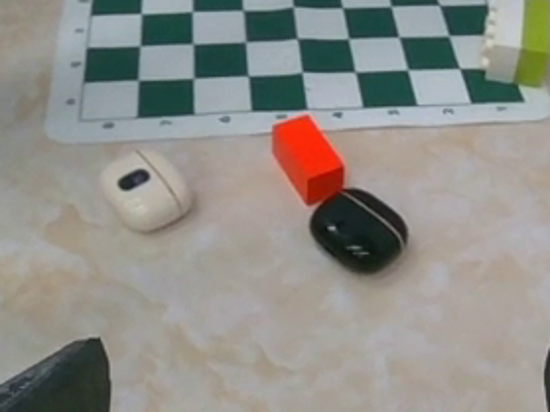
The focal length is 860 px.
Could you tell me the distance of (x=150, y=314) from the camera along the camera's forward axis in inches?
18.39

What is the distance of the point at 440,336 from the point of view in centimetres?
45.4

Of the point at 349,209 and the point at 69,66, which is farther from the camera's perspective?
the point at 69,66

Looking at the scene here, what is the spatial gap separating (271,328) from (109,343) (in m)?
0.085

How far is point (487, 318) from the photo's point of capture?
462 mm

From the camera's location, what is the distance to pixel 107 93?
22.98 inches

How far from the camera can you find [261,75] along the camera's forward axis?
1.951 ft

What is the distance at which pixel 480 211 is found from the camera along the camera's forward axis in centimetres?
51.3

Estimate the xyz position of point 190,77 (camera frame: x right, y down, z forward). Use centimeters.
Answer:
(-5.6, -8.7, 59.3)

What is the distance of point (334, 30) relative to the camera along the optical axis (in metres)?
0.628

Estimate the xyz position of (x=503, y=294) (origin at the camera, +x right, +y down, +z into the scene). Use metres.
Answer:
(0.130, 0.050, 0.472)

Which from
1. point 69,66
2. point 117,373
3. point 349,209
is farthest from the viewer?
point 69,66

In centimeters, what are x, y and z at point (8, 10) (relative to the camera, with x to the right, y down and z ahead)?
(-19.2, -14.1, 64.6)

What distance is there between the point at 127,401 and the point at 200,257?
3.80 inches

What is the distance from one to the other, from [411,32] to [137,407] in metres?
0.344

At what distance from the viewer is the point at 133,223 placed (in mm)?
496

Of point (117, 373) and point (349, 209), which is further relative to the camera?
point (349, 209)

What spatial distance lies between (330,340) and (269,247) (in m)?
0.071

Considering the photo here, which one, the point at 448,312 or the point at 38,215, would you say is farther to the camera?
the point at 38,215

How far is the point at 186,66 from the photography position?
1.974 feet

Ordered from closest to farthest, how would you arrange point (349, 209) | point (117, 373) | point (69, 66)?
point (117, 373)
point (349, 209)
point (69, 66)

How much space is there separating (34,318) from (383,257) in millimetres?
191

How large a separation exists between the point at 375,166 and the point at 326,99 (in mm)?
68
